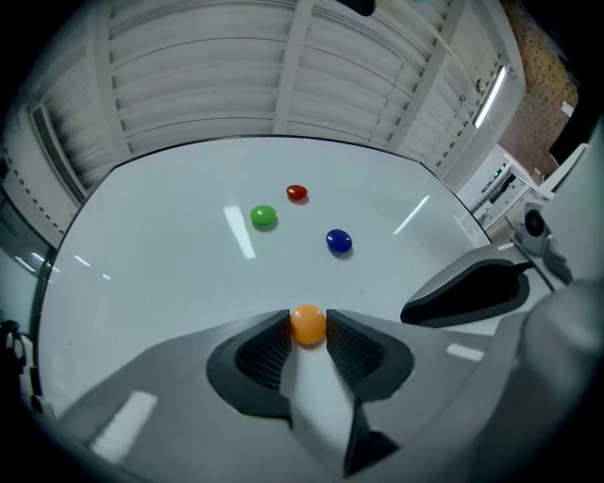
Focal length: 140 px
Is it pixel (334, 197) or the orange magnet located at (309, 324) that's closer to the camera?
The orange magnet located at (309, 324)
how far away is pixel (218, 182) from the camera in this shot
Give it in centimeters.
Roughly 18.3 centimeters
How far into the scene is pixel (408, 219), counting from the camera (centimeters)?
Roughly 20.9 centimeters
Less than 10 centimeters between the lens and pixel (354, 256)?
Nope
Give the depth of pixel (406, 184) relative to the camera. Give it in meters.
Roughly 0.293 meters
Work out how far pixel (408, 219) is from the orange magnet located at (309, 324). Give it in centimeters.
Roughly 22.7 centimeters
